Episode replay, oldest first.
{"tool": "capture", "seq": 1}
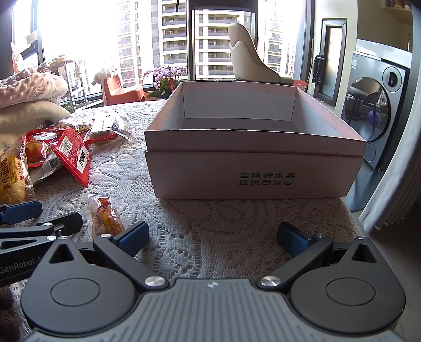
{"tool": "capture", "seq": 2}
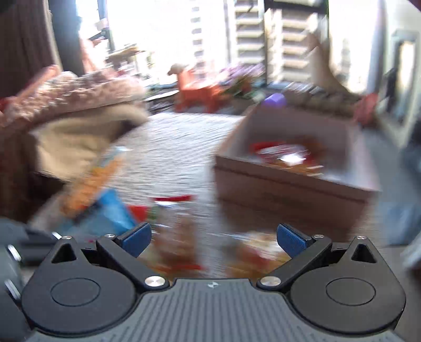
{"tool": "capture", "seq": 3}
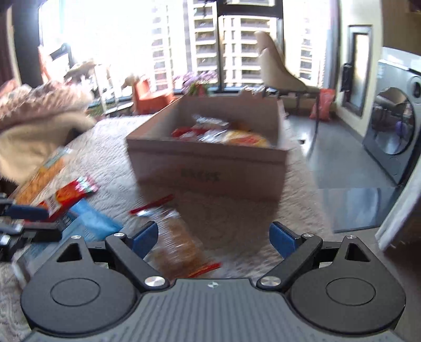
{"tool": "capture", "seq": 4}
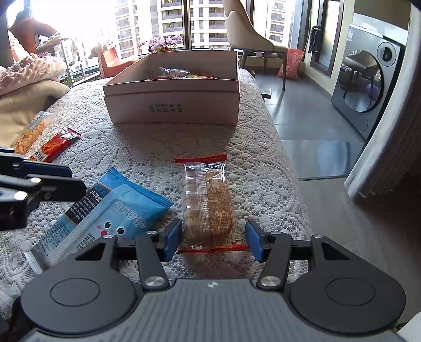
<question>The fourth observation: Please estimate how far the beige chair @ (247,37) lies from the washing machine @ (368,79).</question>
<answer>1010mm</answer>
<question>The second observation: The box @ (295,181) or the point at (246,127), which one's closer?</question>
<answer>the box @ (295,181)</answer>
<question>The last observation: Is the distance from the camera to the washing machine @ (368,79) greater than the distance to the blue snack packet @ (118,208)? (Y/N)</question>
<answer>Y</answer>
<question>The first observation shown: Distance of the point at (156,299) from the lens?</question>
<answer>47mm</answer>
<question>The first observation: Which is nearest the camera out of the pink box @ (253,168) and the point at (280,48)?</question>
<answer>the pink box @ (253,168)</answer>
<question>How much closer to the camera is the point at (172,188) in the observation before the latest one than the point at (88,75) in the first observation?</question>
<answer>1529mm</answer>
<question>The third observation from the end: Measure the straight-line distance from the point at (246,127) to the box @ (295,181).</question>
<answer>154mm</answer>
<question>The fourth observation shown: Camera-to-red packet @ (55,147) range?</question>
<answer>234mm</answer>
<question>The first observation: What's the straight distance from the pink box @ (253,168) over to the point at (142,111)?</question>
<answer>314mm</answer>
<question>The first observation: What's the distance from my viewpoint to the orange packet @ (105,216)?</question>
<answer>135mm</answer>
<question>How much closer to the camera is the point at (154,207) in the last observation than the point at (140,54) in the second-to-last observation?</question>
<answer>1840mm</answer>
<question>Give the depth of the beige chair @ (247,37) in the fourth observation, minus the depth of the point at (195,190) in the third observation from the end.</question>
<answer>1000mm</answer>
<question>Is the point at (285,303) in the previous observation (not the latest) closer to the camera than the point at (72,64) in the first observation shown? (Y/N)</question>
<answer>Y</answer>
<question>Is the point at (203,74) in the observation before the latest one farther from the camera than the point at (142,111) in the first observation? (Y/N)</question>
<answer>Y</answer>
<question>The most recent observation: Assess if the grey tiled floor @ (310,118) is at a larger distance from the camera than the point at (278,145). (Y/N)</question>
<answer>Y</answer>
